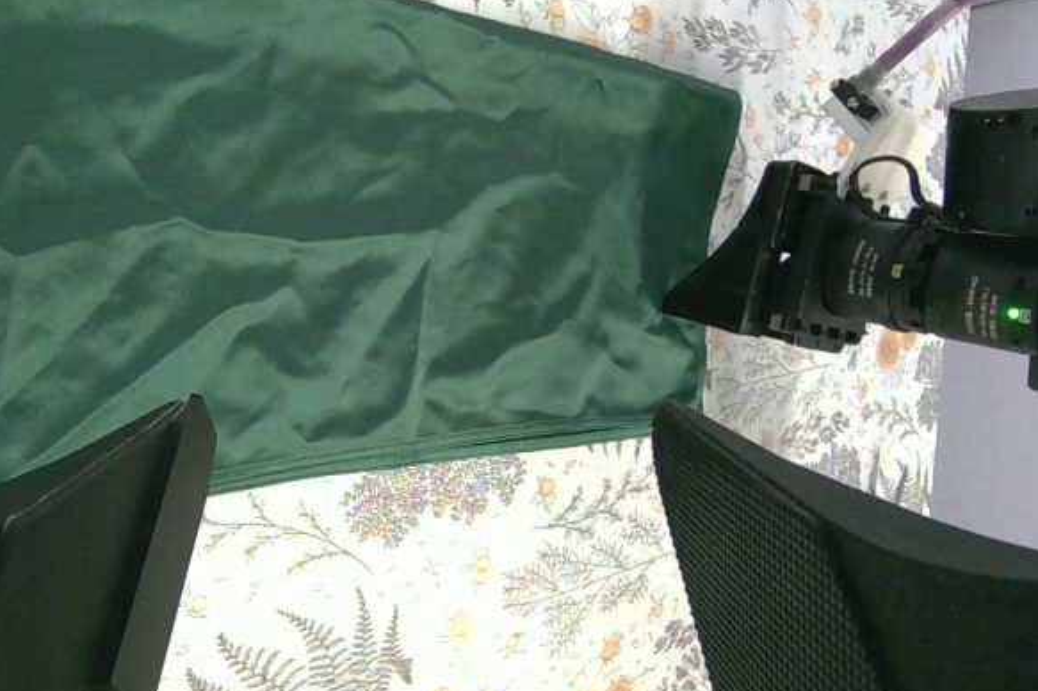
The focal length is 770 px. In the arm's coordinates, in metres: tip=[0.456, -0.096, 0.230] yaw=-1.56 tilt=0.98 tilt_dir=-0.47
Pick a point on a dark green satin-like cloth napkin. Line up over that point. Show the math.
Dark green satin-like cloth napkin: pixel (237, 180)
Spot straight below the gripper: (144, 338)
Gap right in the image: about 0.041 m
Gap up in the image: about 0.069 m
Image right, in the arm's axes = (cos(yaw), sin(yaw)) = (cos(-1.56), sin(-1.56)) = (0.011, -1.000)
Image up, in the arm's axes = (-sin(yaw), cos(yaw)) = (1.000, 0.011)
Move = gap right * image right + gap up * image up = 0.041 * (0.011, -1.000) + 0.069 * (1.000, 0.011) = (0.069, -0.040) m
New position = tip + move = (0.456, -0.096) + (0.069, -0.040) = (0.525, -0.136) m
Distance to move = sqrt(0.069^2 + (-0.040)^2) = 0.080 m
Lined up before the move (within 0.02 m)? 0.080 >= 0.02, so no
